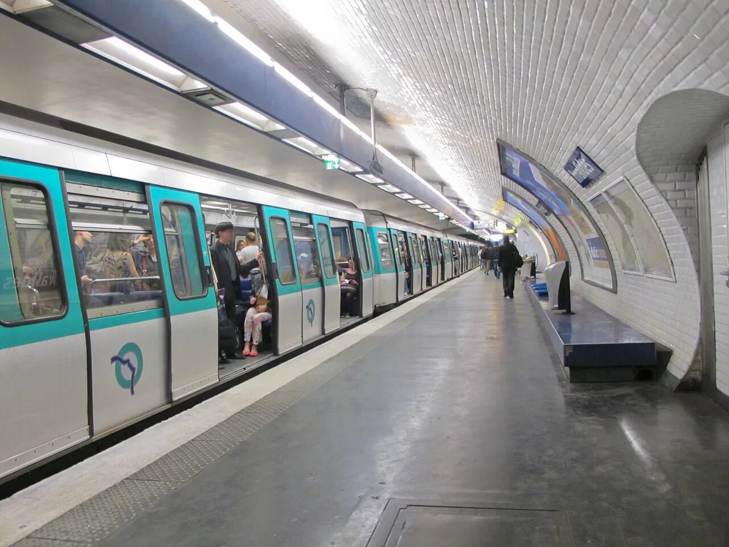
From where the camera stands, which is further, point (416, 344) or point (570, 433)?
point (416, 344)

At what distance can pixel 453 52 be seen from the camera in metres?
5.25

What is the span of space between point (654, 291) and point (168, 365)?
192 inches

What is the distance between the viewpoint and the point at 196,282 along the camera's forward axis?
5.42 metres

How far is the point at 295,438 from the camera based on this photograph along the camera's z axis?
4262 mm

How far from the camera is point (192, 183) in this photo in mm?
5480

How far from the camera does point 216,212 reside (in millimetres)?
10336

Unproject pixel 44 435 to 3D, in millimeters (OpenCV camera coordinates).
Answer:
(-1983, 1001, 3568)

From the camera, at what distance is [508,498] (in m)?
3.08

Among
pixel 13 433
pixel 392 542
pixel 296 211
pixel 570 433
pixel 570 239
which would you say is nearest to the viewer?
pixel 392 542

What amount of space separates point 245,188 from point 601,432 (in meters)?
4.48

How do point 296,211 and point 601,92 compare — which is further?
point 296,211

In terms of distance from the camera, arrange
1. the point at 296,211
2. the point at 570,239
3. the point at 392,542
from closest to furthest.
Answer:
the point at 392,542 → the point at 296,211 → the point at 570,239

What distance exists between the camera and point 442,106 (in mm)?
7652

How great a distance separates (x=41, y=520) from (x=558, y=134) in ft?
19.5

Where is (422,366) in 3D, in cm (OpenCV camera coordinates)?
(68, 109, 676)

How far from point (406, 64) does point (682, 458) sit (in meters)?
4.53

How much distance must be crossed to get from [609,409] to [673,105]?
2377 millimetres

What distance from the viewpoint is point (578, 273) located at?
1300 centimetres

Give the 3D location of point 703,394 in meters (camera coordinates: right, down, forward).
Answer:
(2.90, 1.03, 4.93)

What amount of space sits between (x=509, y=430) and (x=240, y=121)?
437 centimetres

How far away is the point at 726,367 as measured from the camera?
4.43m

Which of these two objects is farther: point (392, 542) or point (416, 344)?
point (416, 344)
